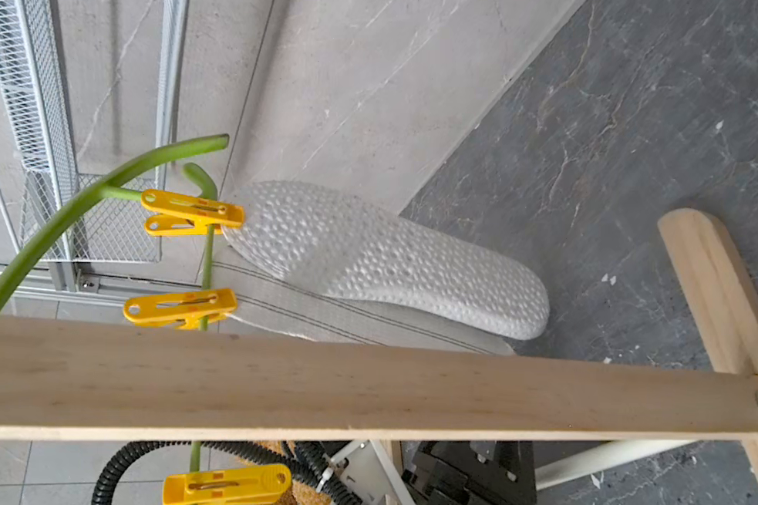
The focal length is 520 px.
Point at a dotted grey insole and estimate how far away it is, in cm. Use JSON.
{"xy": [390, 267], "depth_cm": 30.7}
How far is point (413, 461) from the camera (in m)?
0.326
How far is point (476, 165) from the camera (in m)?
0.530
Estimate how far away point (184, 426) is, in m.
0.135
